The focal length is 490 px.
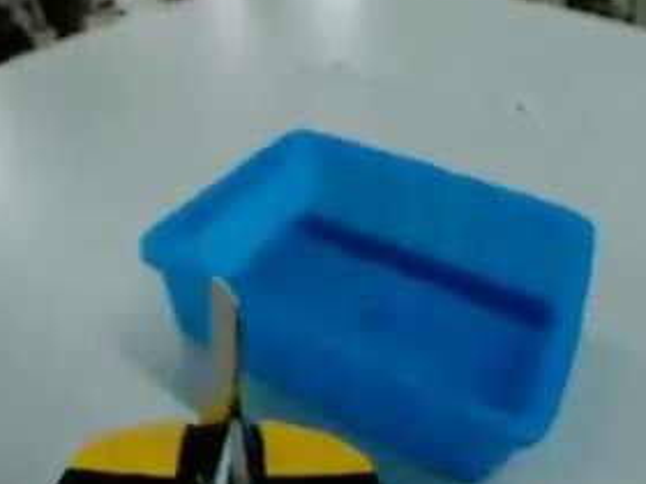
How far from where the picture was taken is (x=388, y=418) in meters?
0.175

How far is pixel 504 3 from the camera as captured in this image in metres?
0.792

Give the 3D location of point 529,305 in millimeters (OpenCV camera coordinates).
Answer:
(108, 35, 238)

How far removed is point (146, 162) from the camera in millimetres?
355

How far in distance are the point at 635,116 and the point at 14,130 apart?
2.106 feet

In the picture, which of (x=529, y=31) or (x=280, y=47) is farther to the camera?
(x=529, y=31)

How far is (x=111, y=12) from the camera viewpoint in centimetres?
347.3

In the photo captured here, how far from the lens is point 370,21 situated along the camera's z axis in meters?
0.658

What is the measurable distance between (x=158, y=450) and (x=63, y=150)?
0.365 meters

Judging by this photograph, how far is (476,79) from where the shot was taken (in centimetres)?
48.4

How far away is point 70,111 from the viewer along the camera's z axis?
1.440 ft

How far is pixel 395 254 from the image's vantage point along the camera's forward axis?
0.881 ft

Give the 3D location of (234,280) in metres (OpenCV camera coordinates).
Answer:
(-0.046, 0.020, 0.252)

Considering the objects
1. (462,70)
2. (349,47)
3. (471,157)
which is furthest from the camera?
(349,47)

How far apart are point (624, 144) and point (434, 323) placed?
293 mm

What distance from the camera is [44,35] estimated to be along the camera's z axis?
1.910m

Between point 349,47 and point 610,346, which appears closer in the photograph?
point 610,346

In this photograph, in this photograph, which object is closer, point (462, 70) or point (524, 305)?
point (524, 305)

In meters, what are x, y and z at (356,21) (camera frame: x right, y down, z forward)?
(0.059, -0.317, 0.664)

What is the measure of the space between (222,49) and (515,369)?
51.7 centimetres

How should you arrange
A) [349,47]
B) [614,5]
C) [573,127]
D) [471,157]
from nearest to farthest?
[471,157] → [573,127] → [349,47] → [614,5]

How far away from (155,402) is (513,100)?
413 millimetres

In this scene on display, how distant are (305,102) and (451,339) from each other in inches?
11.09
